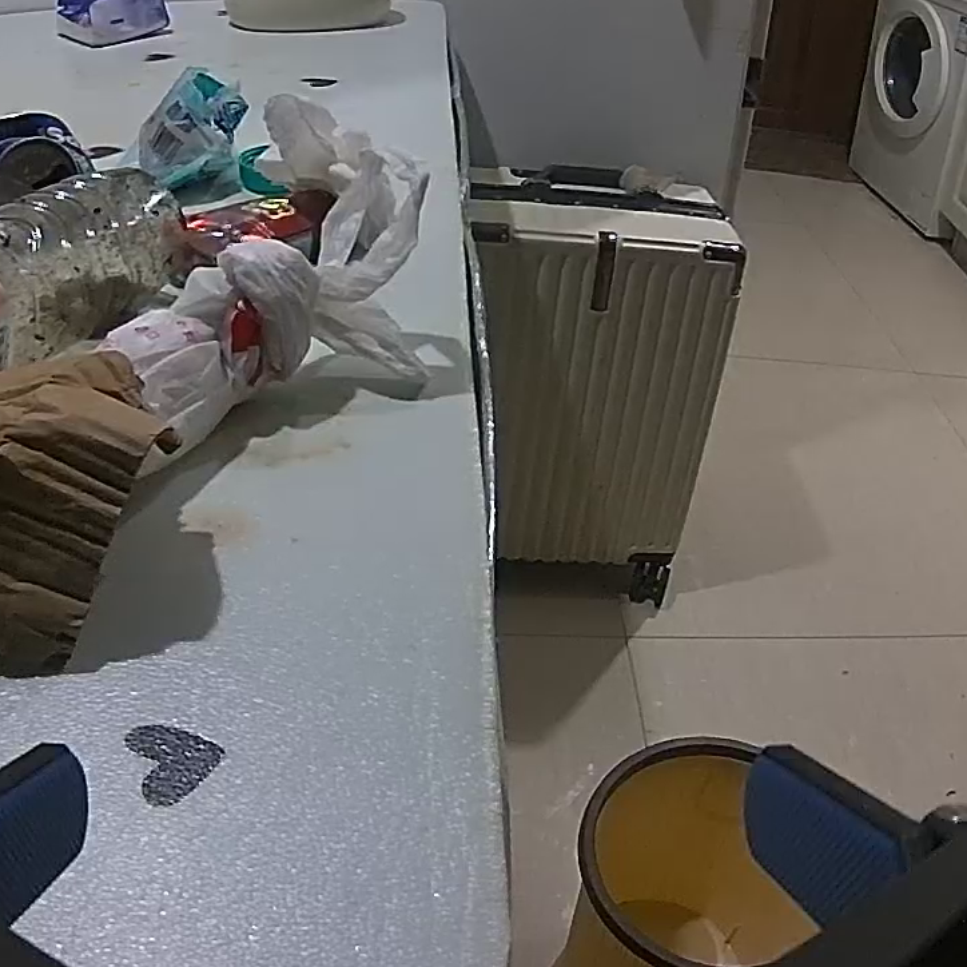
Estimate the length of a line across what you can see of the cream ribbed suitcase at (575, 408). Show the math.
Physical size: about 53.0 cm
Edge pixels: (549, 566), (614, 174)
Apparent size = sqrt((614 - 549)^2 + (566 - 174)^2) = 397 px
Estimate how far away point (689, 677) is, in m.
1.280
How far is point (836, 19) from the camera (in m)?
2.874
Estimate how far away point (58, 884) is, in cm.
22.1
